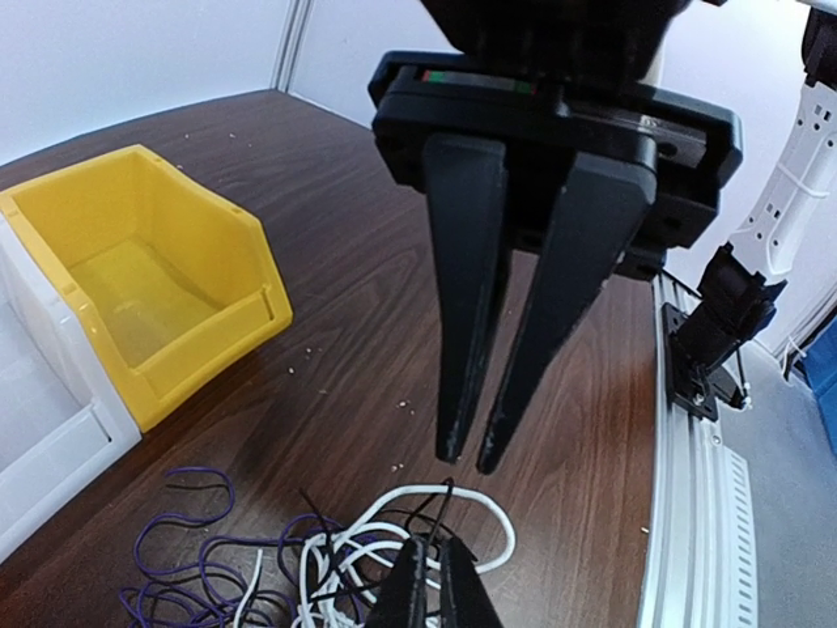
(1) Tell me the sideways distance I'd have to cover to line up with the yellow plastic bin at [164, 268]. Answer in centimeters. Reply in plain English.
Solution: About 20.2 cm to the left.
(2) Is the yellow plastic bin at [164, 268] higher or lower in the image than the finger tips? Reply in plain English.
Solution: In the image, the yellow plastic bin at [164, 268] appears higher than the finger tips.
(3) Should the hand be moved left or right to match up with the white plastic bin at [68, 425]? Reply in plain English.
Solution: It's left for the white plastic bin at [68, 425].
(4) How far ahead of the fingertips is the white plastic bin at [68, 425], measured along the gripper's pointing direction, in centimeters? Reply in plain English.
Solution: Roughly 5.1 cm.
